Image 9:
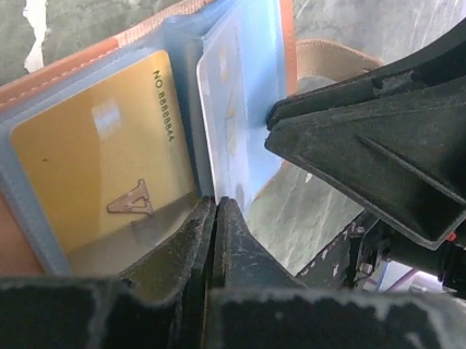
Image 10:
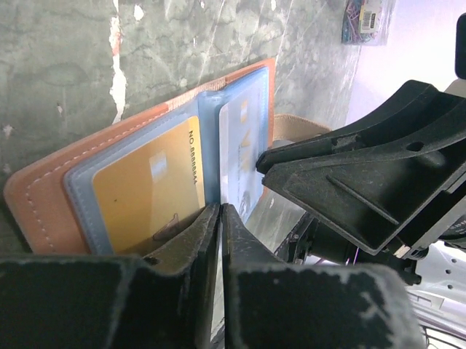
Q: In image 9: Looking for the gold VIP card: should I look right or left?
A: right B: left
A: B
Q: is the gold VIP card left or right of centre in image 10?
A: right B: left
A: B
